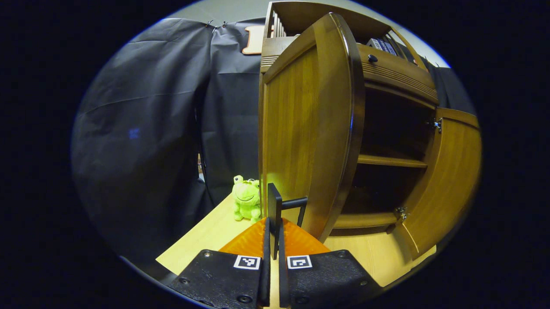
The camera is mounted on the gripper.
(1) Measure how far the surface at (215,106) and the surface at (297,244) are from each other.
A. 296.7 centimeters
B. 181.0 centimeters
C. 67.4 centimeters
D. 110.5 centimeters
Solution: C.
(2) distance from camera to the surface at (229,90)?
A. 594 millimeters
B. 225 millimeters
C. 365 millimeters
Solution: A.
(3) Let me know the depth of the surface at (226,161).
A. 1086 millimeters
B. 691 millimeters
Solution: B.
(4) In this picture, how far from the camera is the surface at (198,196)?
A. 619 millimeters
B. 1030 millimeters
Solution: A.
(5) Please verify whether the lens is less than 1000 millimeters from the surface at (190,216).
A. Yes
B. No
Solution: A.
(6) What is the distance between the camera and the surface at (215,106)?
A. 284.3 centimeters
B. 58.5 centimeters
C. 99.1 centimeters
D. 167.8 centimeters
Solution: B.
